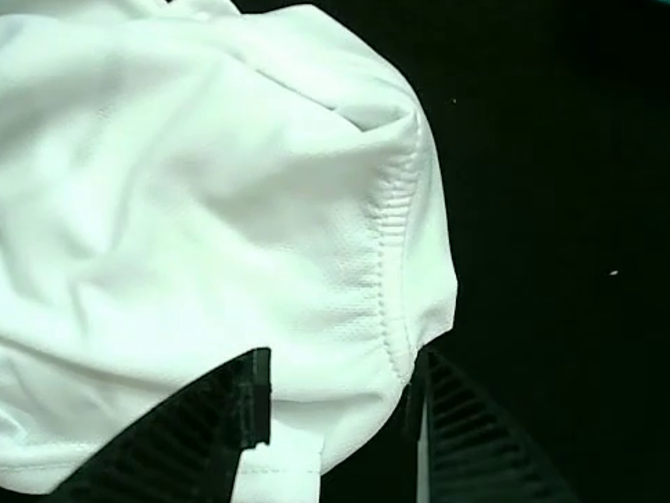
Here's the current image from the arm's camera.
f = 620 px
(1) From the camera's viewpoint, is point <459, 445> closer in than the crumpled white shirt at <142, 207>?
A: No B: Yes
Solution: B
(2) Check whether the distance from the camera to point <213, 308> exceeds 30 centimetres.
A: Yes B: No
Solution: B
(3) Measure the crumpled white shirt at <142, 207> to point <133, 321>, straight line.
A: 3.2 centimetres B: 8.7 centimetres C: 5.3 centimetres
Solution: A
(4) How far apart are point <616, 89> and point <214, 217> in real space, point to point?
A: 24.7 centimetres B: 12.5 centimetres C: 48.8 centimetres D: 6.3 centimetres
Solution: B
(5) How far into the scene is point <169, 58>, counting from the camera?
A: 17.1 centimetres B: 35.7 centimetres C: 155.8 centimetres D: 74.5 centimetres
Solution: A
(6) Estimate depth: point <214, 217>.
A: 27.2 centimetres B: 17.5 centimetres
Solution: B
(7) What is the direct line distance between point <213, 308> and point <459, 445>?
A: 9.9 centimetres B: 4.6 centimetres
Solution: A
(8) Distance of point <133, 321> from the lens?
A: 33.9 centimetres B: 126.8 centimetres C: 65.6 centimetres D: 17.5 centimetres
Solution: D
